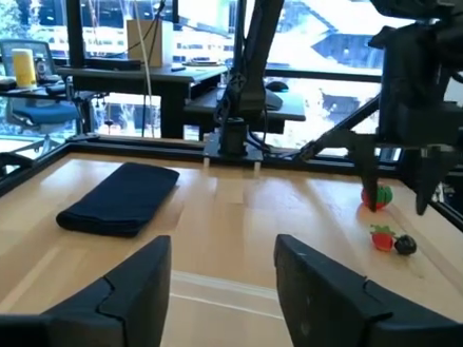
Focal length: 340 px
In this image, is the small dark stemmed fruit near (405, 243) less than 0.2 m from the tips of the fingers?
no
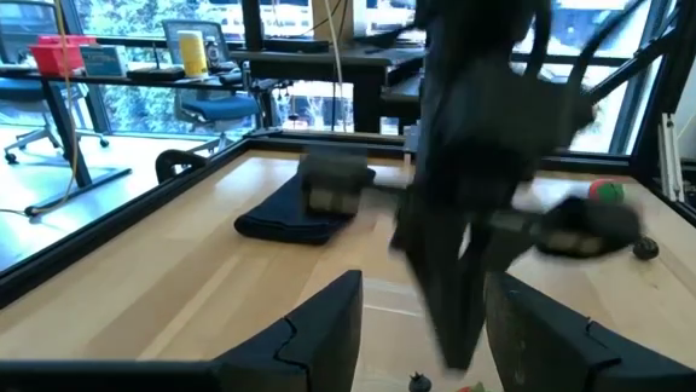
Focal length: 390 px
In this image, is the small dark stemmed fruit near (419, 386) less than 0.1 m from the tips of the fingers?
no
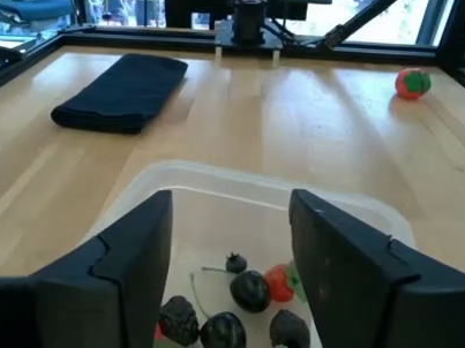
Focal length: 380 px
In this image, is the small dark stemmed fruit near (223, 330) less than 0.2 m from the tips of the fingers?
yes
